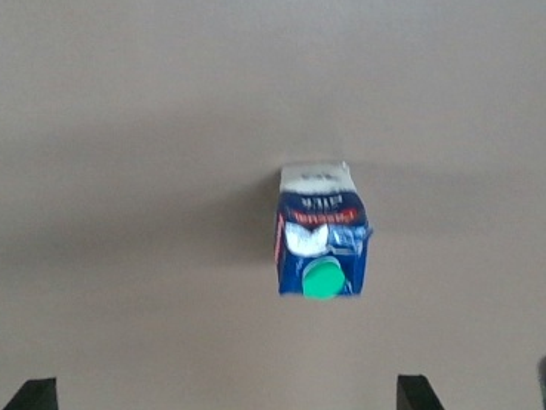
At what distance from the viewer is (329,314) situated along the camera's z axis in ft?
2.255

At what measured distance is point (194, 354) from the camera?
69.9cm

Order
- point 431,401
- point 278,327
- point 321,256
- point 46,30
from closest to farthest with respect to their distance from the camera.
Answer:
point 431,401
point 321,256
point 46,30
point 278,327

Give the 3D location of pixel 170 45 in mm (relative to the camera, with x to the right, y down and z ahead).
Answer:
(-106, -167, 588)

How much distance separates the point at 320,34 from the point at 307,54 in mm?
24

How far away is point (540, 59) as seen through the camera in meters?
0.602

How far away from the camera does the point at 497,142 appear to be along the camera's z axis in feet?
2.062

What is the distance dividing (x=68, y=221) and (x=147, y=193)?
0.314 feet

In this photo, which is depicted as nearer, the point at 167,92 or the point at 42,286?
the point at 167,92

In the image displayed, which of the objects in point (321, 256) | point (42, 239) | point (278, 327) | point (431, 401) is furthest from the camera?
point (278, 327)

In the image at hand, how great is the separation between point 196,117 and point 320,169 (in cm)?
14.5

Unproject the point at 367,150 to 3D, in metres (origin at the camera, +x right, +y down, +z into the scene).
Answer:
(0.104, -0.060, 0.628)

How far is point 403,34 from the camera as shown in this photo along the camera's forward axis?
591mm

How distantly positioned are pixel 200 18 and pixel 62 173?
0.745ft

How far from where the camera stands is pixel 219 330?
69.0 cm

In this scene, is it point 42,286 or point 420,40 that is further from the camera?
point 42,286

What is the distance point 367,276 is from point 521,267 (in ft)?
0.592

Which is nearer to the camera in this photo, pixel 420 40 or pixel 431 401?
pixel 431 401

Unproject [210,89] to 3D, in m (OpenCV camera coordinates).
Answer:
(-0.066, -0.123, 0.603)

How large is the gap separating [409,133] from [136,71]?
0.299 metres

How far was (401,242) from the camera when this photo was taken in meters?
0.661

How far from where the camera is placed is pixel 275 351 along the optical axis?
0.701 m

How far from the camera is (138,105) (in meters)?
0.606
